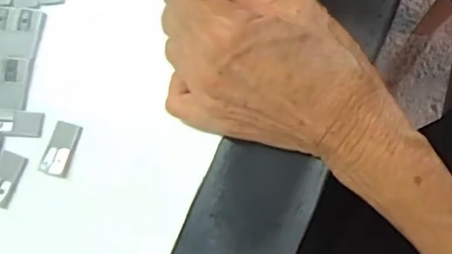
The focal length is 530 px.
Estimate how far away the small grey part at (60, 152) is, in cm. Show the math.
Opposite edges: (68, 122), (50, 175)
Physical size ≈ 2.9 cm
Apparent size = √((68 − 50)² + (175 − 122)²) = 56 px
Distance = focal length × physical size ÷ apparent size = 530 × 2.9 ÷ 56 = 27.4 cm
